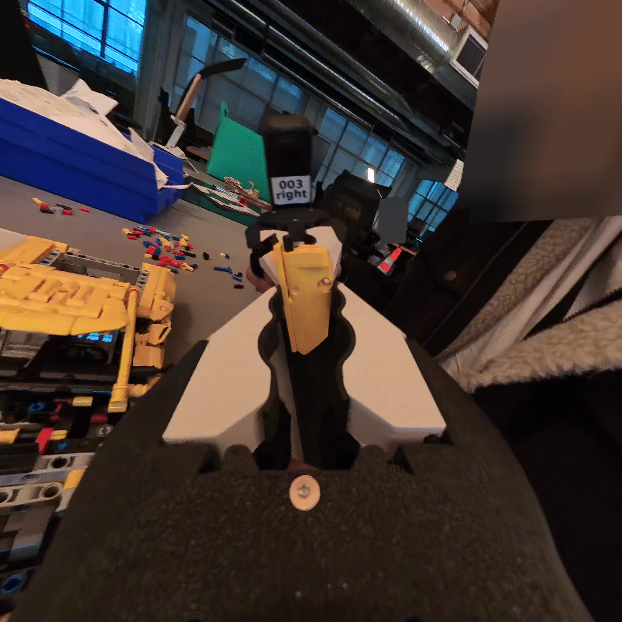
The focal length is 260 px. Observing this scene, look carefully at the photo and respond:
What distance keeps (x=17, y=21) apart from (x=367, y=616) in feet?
5.948

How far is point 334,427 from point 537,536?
0.598 ft

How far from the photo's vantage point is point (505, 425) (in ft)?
0.724

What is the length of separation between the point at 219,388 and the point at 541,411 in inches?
9.62

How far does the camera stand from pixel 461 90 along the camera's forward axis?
10.566ft

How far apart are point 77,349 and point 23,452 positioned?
5.8 cm

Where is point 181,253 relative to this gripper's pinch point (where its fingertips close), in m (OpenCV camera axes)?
(-0.204, -0.077, 0.259)

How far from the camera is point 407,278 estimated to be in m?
0.361

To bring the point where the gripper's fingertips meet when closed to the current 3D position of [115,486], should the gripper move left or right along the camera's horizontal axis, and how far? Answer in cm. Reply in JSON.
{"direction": "left", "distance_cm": 4.0}

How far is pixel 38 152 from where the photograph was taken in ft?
1.198

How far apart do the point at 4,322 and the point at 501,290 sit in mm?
368

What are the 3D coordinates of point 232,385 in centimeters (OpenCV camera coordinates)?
(-2.3, 2.2, 7.6)

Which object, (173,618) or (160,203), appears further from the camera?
(160,203)

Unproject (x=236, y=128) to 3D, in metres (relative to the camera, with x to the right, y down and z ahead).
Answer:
(-0.344, -0.839, 1.197)

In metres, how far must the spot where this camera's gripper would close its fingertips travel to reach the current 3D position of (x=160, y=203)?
0.424

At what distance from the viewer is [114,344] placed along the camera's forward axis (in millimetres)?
183

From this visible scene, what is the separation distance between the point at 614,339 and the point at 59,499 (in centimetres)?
30.7

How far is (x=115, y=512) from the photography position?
5.0 centimetres

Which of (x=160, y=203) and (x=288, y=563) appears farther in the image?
(x=160, y=203)

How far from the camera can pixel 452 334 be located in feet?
1.024

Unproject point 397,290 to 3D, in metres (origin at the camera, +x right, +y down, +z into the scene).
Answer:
(0.122, -0.029, 0.365)

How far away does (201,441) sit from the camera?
0.205 feet

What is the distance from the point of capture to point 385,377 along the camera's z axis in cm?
7.9

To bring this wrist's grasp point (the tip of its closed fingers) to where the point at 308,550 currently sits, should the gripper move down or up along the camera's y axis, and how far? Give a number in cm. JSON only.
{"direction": "down", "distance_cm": 5.4}

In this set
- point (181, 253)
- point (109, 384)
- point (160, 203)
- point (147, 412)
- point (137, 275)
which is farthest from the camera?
point (160, 203)

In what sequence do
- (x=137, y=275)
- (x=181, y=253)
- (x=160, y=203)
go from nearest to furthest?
(x=137, y=275)
(x=181, y=253)
(x=160, y=203)
